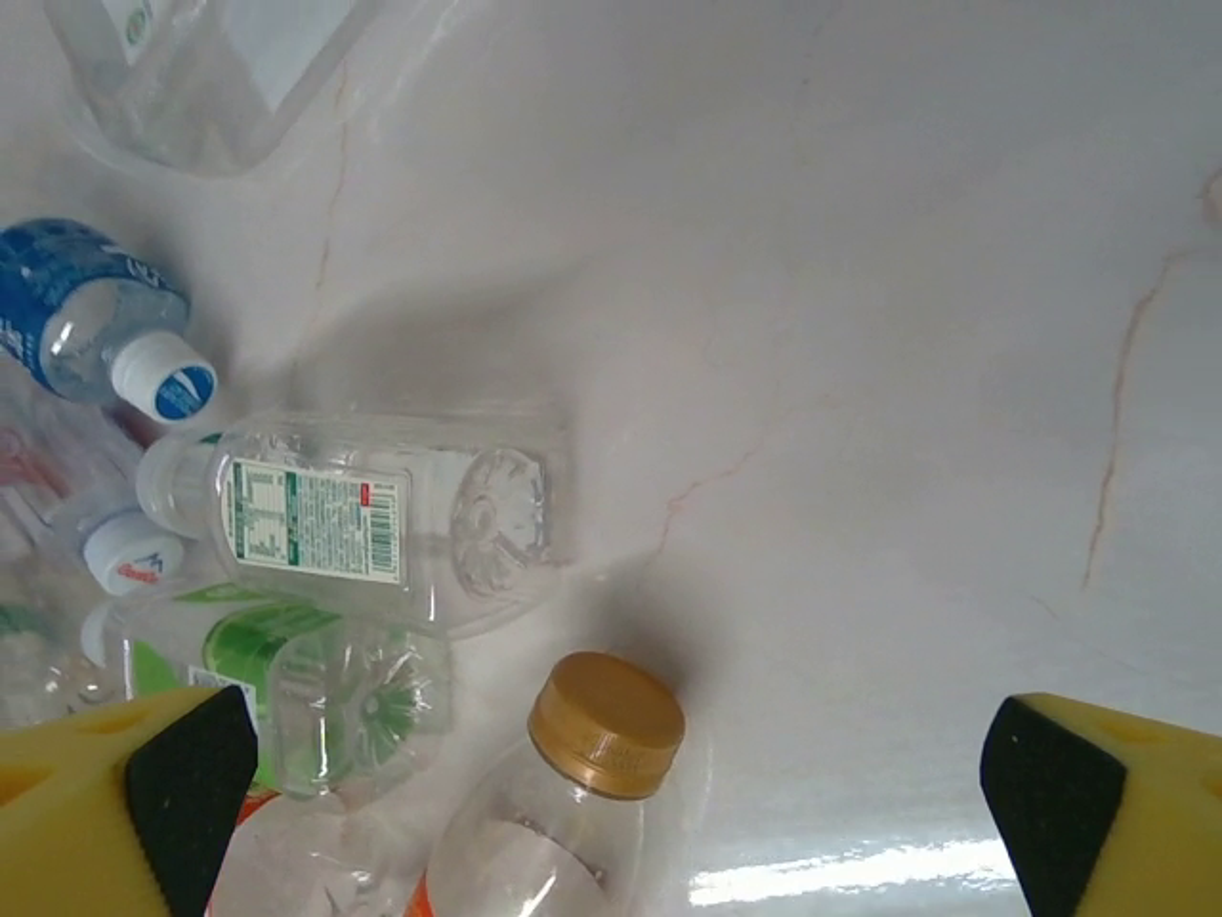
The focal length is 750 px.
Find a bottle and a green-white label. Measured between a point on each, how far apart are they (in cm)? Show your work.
Bottle: pixel (545, 841), depth: about 19.3 cm
Green-white label: pixel (291, 520), depth: about 20.8 cm
Offset across the image: about 10.9 cm
Depth offset = 20.8 - 19.3 = 1.5 cm
Distance = sqrt(offset across the image^2 + depth offset^2) = sqrt(10.9^2 + 1.5^2) = 11.0 cm
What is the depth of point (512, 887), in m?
0.19
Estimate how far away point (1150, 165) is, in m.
0.16
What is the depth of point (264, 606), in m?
0.25
